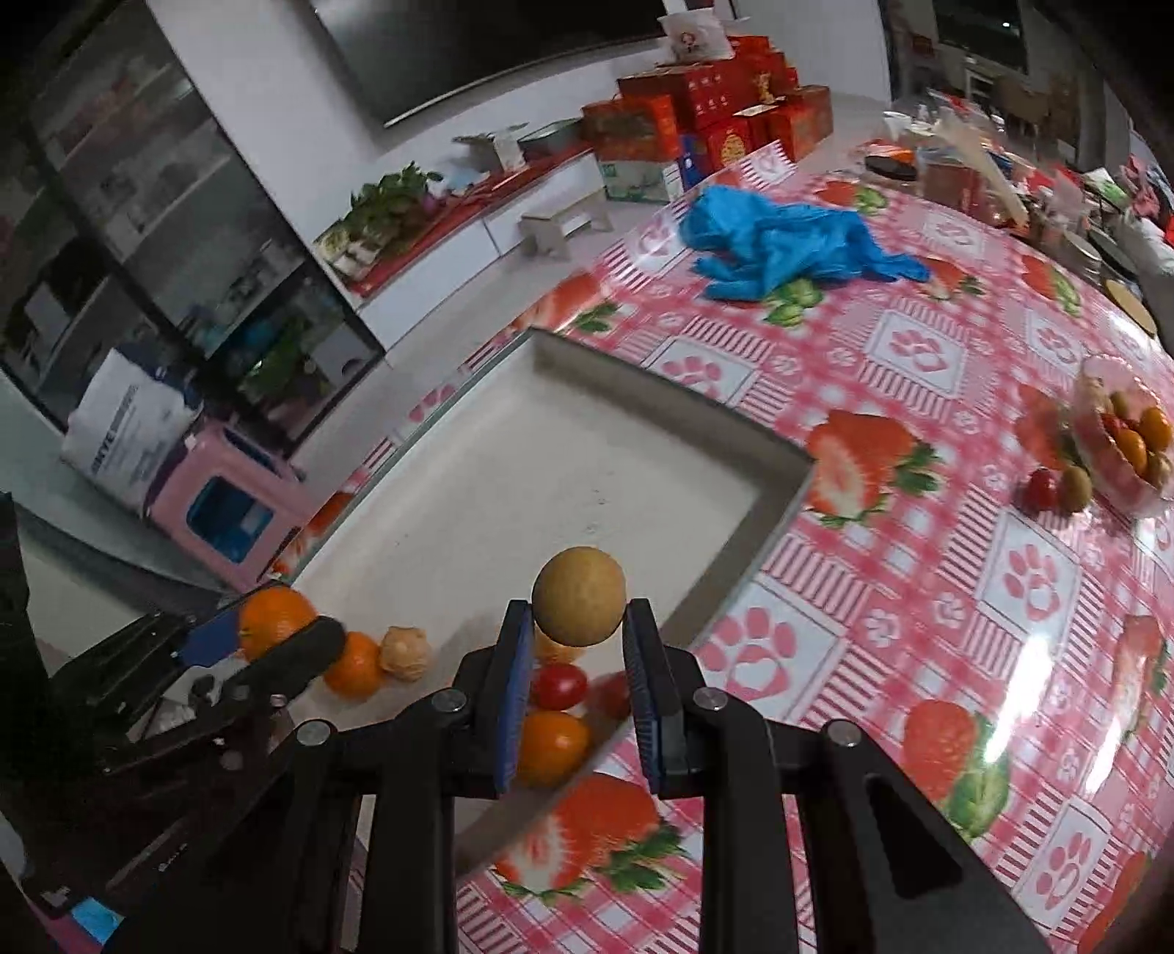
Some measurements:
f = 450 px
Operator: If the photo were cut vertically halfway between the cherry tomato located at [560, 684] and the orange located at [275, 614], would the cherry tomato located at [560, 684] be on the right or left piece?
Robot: Right.
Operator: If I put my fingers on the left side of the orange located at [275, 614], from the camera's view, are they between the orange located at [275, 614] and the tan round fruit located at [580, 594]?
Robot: No.
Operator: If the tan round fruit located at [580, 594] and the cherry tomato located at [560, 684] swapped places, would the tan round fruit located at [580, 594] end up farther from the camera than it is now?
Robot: Yes.
